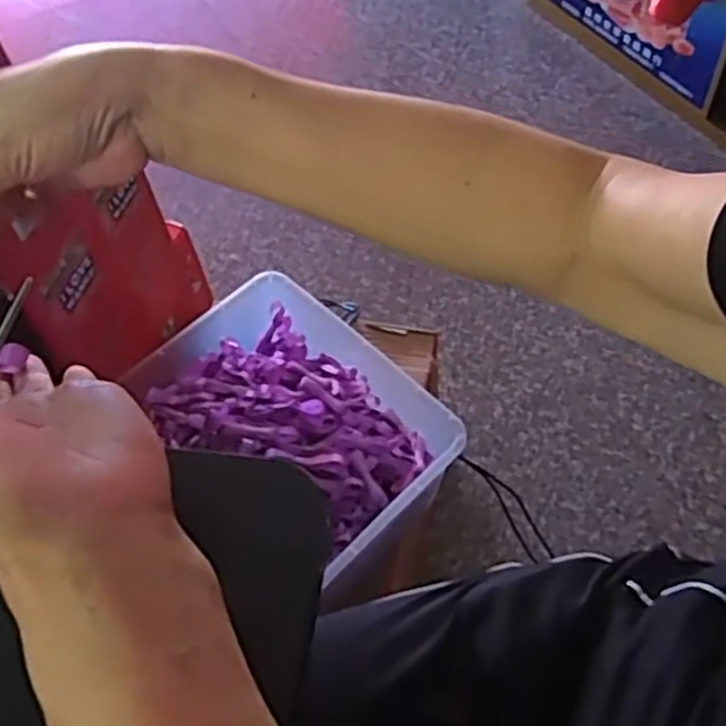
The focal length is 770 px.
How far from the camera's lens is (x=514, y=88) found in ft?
5.357

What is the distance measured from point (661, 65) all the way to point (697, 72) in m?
0.087

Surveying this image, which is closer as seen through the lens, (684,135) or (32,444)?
(32,444)

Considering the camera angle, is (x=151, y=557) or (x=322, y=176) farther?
(x=322, y=176)

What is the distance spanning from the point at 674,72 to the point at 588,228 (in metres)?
1.401

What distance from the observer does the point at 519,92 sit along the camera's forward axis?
5.328ft

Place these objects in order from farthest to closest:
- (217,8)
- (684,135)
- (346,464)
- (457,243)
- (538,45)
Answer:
(217,8)
(538,45)
(684,135)
(346,464)
(457,243)

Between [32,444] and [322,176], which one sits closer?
[32,444]

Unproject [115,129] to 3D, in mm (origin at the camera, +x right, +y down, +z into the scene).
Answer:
(-106, -103, 334)

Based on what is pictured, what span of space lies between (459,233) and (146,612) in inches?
8.27

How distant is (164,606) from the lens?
257 millimetres

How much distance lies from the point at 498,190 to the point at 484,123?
0.116 ft

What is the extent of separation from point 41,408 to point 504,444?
3.070 ft

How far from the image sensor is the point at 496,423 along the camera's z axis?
119.2 cm

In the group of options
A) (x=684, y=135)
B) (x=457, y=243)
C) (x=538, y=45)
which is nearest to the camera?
(x=457, y=243)

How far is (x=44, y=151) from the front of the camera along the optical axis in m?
0.321

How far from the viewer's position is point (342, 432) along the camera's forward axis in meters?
0.766

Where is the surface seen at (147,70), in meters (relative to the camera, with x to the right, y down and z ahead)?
(-0.091, -0.126, 0.324)

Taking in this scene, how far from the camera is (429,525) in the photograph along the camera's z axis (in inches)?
43.45

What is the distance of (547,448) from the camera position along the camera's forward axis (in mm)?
1165

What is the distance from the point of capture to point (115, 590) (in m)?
0.252

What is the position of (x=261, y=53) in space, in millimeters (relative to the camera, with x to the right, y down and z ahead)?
(-244, -765, 1840)

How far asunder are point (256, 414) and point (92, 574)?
1.689ft
